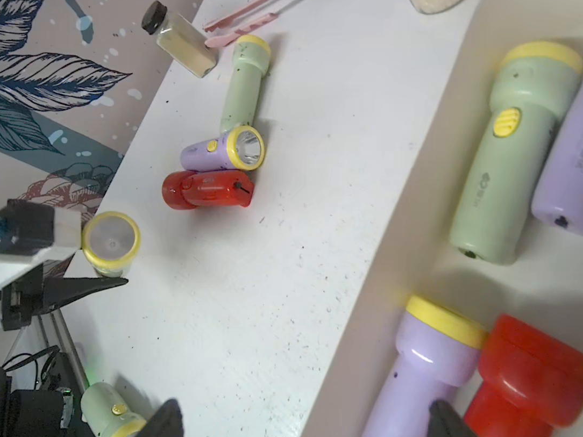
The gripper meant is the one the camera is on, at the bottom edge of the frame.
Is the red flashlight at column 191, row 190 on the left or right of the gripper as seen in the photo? left
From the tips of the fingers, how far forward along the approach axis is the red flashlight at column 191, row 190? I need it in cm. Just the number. 31.5
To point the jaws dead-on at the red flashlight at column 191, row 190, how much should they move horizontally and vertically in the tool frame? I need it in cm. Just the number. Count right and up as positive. -13.2, -7.5
